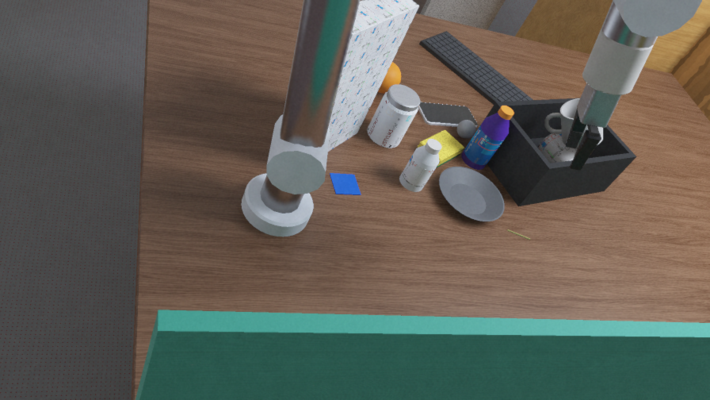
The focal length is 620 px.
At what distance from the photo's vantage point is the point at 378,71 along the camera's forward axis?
1.158 meters

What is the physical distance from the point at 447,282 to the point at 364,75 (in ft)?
1.306

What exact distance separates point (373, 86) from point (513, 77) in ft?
2.212

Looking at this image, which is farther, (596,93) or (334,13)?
(596,93)

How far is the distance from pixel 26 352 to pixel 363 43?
1224 millimetres

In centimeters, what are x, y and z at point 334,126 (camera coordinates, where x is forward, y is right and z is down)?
(116.5, -3.9, -13.7)

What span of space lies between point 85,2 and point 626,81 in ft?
7.908

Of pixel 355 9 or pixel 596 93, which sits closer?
pixel 355 9

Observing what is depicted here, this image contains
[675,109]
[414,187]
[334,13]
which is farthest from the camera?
[675,109]

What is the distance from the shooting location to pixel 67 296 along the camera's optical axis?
173.7 centimetres

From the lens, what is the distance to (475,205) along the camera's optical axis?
1.286m

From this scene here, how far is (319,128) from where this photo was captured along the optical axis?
0.914 metres

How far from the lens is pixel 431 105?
1.465m

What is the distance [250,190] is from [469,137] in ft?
1.941

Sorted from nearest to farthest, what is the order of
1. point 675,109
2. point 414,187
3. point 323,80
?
1. point 323,80
2. point 414,187
3. point 675,109

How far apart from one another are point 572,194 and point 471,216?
33.1 centimetres

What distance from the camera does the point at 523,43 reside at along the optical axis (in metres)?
1.890

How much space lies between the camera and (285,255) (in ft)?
3.375

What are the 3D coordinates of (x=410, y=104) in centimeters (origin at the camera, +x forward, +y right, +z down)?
(123.6, 10.9, -19.0)

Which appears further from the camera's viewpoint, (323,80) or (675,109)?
(675,109)

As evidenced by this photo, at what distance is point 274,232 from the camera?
1.036 meters

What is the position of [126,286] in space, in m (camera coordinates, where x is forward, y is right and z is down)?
(1.822, -0.669, 0.252)

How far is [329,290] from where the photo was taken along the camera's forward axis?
39.89 inches
